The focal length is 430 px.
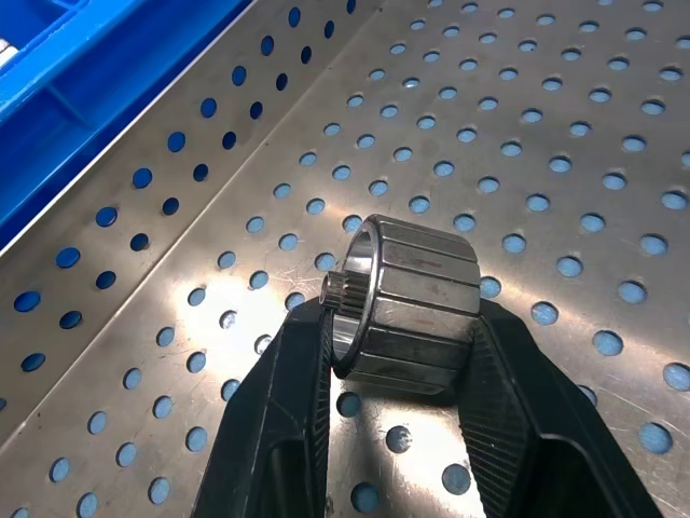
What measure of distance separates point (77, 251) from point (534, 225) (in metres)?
0.134

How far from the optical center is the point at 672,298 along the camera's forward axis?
0.108 meters

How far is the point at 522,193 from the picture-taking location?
131 millimetres

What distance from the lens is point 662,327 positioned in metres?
0.105

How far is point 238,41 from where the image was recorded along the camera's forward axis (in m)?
0.137

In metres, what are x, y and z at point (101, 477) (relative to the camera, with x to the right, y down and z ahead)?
(-0.066, 0.060, 0.116)

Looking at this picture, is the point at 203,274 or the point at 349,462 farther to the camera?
the point at 203,274

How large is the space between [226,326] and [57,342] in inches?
1.99

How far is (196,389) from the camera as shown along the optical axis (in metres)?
0.123

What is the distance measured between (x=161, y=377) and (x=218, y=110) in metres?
0.088

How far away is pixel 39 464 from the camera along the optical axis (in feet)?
0.399

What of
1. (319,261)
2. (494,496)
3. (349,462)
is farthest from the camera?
(319,261)

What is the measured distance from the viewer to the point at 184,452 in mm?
115

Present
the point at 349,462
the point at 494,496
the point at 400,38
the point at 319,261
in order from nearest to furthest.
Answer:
the point at 494,496
the point at 349,462
the point at 319,261
the point at 400,38

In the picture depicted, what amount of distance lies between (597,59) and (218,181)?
14.2cm

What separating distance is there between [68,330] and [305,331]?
91 millimetres

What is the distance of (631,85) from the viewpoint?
0.464ft

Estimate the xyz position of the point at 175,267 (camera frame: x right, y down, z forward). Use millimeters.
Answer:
(-57, 3, 145)

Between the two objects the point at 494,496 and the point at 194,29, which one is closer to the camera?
the point at 494,496

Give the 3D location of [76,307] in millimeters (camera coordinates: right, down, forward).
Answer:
(-80, 15, 128)

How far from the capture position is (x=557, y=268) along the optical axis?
11.8 cm

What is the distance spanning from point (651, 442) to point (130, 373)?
13.9 centimetres

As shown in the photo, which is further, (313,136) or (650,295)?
(313,136)
